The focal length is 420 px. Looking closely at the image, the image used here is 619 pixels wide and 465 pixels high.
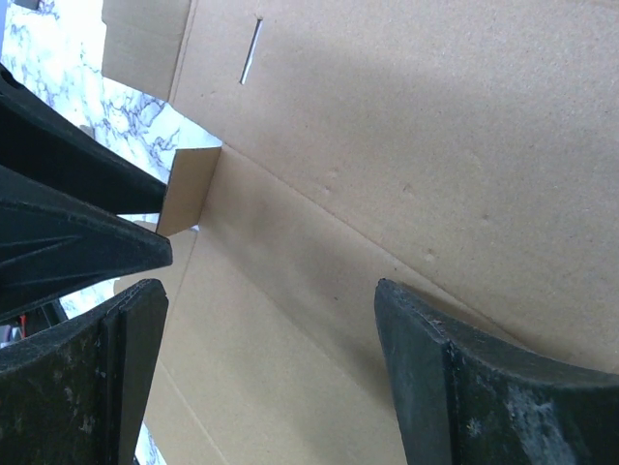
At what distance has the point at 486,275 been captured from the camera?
0.13 metres

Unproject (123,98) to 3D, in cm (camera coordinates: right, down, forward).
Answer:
(-13.1, -9.4, 28.6)

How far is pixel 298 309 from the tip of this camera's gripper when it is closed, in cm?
3.8

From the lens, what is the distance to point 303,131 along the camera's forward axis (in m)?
0.18

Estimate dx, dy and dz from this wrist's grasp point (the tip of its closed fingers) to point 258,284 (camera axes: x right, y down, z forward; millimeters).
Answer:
(-10, 5, 50)

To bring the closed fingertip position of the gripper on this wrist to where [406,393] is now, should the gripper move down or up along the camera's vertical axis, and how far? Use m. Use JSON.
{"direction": "down", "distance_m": 0.023}

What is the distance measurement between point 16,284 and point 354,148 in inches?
5.60

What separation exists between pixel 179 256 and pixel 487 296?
17.1cm

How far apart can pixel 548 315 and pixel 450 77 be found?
0.08 meters

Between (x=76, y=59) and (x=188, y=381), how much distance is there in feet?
0.92

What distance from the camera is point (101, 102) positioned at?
0.31 m

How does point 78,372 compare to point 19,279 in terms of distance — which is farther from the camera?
point 19,279

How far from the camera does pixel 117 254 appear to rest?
16.2cm

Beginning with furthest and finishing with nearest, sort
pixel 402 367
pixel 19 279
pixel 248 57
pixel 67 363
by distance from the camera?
pixel 248 57 → pixel 19 279 → pixel 402 367 → pixel 67 363

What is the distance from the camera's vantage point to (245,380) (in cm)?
20.7

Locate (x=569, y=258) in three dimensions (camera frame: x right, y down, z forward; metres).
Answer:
(0.071, 0.007, 0.119)

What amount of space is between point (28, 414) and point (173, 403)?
0.20 m

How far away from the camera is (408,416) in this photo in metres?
0.11

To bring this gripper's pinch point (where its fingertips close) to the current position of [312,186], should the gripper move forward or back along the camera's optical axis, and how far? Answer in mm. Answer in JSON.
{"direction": "forward", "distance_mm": 28}

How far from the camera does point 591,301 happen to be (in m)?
0.12

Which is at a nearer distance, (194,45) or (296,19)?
(296,19)

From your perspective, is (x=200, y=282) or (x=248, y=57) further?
(x=200, y=282)

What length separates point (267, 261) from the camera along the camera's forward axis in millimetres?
195

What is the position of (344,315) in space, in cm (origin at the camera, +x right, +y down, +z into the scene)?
(1.4, 3.3, 16.7)

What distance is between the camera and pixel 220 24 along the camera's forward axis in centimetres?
21.5

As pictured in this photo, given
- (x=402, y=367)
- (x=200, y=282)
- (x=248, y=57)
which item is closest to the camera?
(x=402, y=367)
